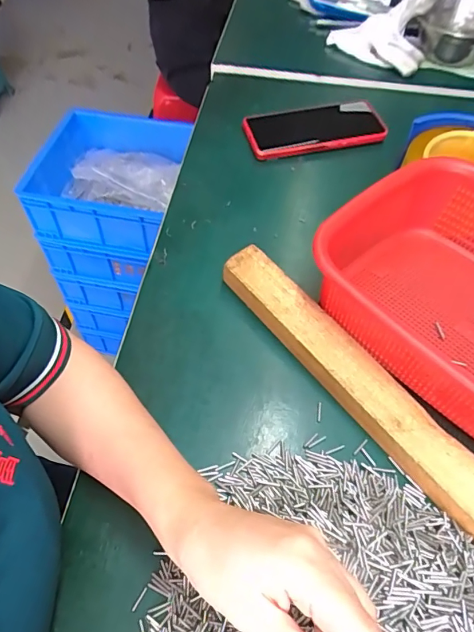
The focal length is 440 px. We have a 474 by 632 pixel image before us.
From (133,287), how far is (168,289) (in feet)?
1.912

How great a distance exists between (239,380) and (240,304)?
83 mm

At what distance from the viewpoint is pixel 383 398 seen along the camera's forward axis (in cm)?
35.4

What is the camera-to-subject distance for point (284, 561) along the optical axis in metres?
0.185

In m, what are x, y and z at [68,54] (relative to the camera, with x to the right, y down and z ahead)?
(-0.811, -1.196, 2.318)

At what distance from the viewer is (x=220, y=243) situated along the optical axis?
491mm

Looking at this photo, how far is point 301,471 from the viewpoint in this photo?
0.328 metres

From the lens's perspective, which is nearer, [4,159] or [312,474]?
[312,474]

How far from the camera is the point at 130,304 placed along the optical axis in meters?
1.040

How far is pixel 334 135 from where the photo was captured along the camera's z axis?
0.589 metres

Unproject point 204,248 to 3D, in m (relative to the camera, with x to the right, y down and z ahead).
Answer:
(-0.036, -0.065, 0.486)

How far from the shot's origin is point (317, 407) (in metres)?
0.371

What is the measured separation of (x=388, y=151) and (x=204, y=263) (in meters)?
0.296

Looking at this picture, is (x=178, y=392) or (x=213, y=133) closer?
(x=178, y=392)

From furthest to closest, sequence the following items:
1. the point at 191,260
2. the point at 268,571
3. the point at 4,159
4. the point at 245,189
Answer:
the point at 4,159, the point at 245,189, the point at 191,260, the point at 268,571

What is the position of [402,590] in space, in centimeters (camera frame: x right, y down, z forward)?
(11.0, 18.2, 26.6)

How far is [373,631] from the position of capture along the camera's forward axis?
16.3cm

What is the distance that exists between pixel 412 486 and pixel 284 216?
1.039 feet

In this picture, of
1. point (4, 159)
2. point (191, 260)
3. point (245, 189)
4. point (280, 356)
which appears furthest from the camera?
point (4, 159)

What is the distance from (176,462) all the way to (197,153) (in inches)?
16.10

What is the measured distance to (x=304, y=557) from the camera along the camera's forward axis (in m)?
0.185

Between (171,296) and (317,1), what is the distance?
0.629 metres

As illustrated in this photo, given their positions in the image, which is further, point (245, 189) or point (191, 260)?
point (245, 189)
